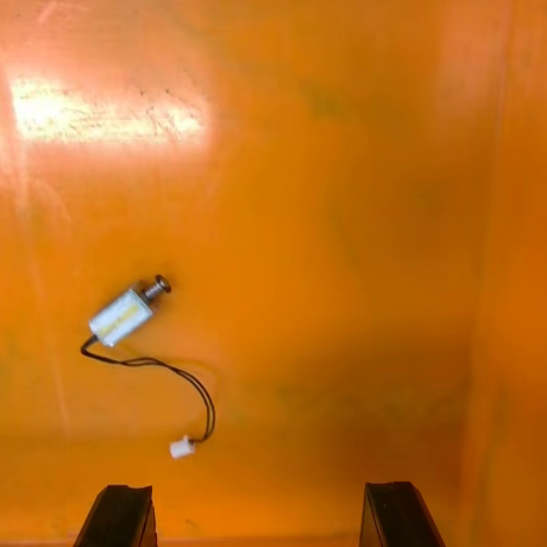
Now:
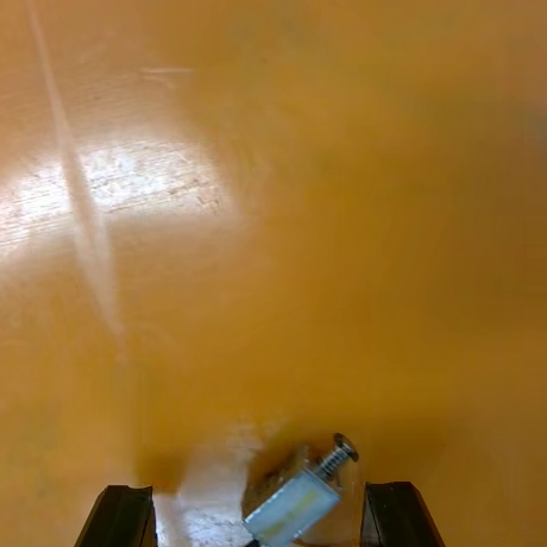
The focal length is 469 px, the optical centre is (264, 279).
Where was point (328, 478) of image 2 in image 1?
[149, 302]
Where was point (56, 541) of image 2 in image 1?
out of view
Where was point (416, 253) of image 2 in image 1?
[224, 161]
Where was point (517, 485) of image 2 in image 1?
[279, 332]
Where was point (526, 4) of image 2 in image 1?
[308, 5]
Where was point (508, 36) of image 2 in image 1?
[295, 25]
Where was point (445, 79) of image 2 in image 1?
[252, 46]
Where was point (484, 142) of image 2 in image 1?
[274, 93]
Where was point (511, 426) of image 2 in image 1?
[278, 290]
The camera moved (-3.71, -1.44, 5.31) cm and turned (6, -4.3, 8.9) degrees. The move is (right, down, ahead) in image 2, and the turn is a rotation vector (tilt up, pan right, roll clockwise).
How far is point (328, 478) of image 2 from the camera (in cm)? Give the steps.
Same point in image 1: (149, 302)
Lens distortion: small
Corrected for the turn = (149, 302) rotated by (-6, 4.3, -8.9) degrees = (193, 366)
Disparity in x = 193 - 328 = -135 px
Pixels from centre = 193 - 264 = -71 px
Depth = (focal length * move right - pixels from centre * move ahead) / disparity = (469 * (-3.71) - (-71) * 5.31) / (-135) = (-1739.99 - (-377.01)) / (-135) = -1362.98 / (-135) = 10.1 cm
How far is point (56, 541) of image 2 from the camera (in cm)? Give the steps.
Same point in image 1: out of view, so can't triangulate
Depth by eye ~ 11.4 cm
